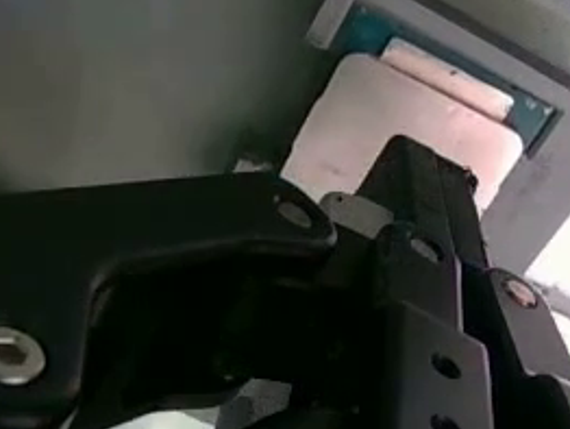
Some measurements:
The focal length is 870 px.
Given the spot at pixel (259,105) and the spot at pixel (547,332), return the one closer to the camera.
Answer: The spot at pixel (547,332).
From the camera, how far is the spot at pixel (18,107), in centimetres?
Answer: Approx. 20.2 cm.
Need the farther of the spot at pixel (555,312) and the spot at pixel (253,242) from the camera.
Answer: The spot at pixel (555,312).
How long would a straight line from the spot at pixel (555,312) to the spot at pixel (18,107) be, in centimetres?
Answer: Approx. 14.2 cm.
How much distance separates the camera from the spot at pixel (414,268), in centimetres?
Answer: Approx. 11.6 cm.
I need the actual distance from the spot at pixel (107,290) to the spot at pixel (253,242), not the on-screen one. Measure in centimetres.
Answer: Approx. 2.1 cm.
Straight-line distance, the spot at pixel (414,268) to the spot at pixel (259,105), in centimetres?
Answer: Approx. 8.8 cm.
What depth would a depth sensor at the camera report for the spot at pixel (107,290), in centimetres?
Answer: Approx. 9.1 cm.
